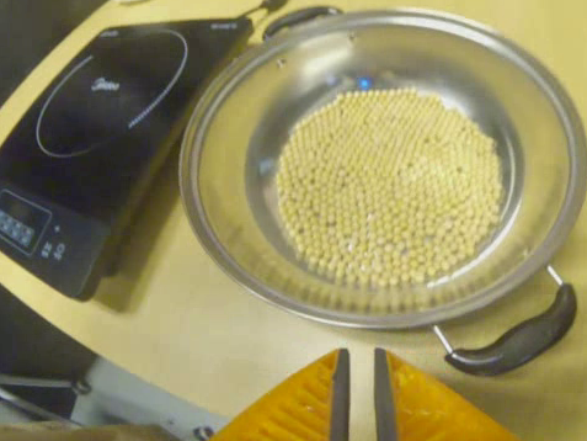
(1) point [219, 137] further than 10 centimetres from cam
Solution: Yes
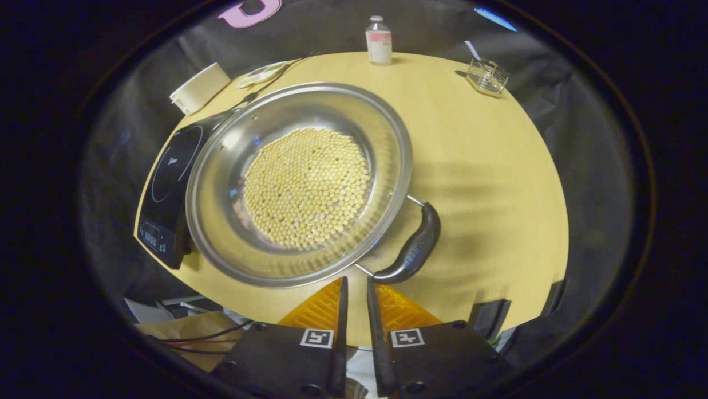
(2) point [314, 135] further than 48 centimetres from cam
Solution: No
